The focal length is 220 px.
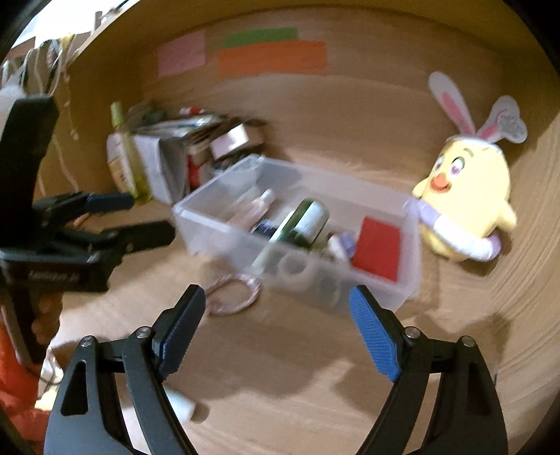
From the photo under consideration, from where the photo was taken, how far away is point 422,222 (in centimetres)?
22.4

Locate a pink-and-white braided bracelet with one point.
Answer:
(230, 290)

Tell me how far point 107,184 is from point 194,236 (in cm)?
37.6

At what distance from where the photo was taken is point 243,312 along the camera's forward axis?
8.45 inches

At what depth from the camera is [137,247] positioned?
116mm

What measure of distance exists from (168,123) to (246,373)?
0.417 meters

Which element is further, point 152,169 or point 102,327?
point 152,169

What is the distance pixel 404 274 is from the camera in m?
0.177

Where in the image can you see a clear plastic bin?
(402, 290)

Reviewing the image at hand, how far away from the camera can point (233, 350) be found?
181 mm

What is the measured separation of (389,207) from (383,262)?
95 mm

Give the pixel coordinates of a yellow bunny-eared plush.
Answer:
(465, 207)

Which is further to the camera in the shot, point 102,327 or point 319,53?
point 319,53

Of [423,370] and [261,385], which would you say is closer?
[423,370]

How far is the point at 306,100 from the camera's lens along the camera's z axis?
31.9 centimetres

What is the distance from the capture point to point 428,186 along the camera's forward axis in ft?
0.811

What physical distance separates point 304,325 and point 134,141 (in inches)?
16.17

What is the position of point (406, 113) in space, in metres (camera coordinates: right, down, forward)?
(0.212, -0.192, 0.263)

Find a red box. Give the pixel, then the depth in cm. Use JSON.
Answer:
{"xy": [378, 248], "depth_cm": 22.9}

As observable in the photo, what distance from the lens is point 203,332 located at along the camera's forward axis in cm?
19.5

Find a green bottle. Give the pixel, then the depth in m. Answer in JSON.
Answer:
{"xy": [304, 224], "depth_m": 0.246}

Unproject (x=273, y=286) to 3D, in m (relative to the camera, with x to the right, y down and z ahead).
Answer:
(-0.002, 0.060, 0.235)
